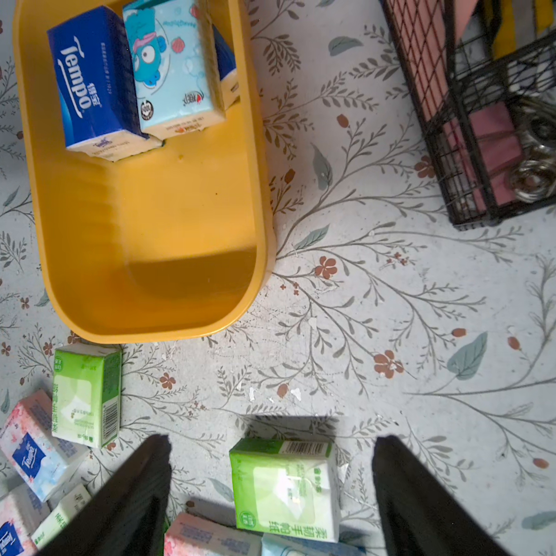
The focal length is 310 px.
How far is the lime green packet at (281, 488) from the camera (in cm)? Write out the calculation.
True size: about 7.5 cm
Edge pixels: (232, 487), (338, 491)
Size in the image = sqrt((338 - 232)^2 + (491 - 487)^2) = 106 px
Distance = focal length * true size / size in the image = 310 * 7.5 / 106 = 21.9 cm
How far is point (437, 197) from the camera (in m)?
0.209
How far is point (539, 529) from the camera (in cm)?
20.0
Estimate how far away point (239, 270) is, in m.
0.245
